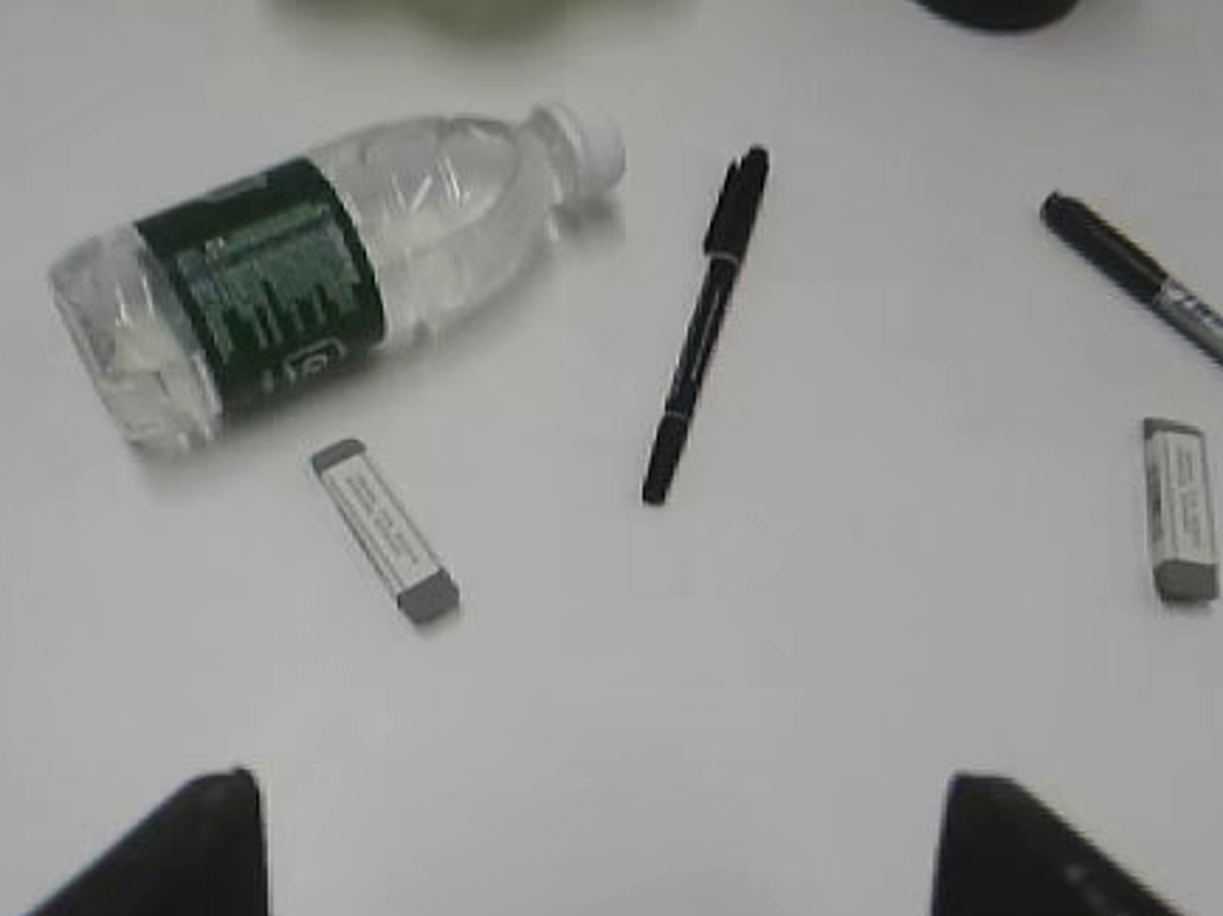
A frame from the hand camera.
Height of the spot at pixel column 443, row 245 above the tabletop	4.1 centimetres.
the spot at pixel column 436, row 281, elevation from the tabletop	3.1 centimetres.
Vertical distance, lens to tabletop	36.4 centimetres.
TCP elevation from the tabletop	24.3 centimetres.
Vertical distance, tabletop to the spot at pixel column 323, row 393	0.0 centimetres.
